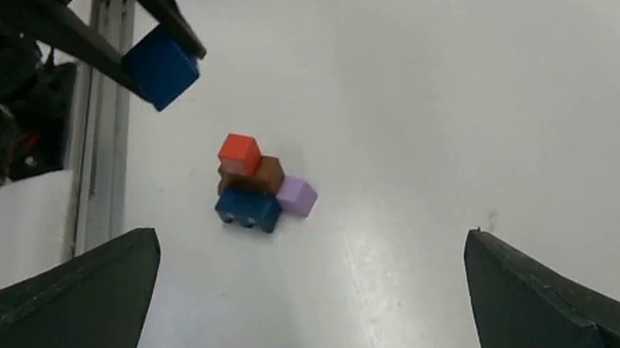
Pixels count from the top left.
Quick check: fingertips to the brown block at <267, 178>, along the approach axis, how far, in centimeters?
26.4 centimeters
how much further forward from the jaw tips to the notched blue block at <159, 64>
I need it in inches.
5.5 inches
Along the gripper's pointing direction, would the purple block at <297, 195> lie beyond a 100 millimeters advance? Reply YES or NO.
YES
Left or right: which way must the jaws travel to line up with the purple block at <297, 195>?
left
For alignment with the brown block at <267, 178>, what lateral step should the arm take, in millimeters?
58 millimeters left
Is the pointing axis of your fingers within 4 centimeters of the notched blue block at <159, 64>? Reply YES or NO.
NO
